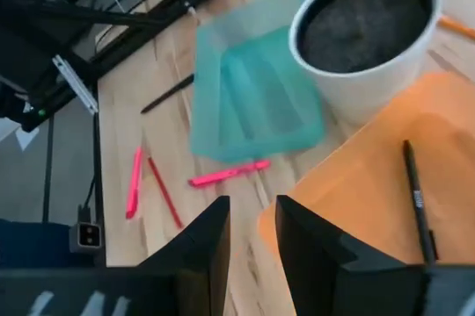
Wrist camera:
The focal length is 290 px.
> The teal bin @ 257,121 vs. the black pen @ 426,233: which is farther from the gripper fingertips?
The teal bin.
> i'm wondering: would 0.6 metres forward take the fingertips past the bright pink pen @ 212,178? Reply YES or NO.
YES.
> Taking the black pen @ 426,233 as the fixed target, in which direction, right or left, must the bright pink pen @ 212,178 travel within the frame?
Right.
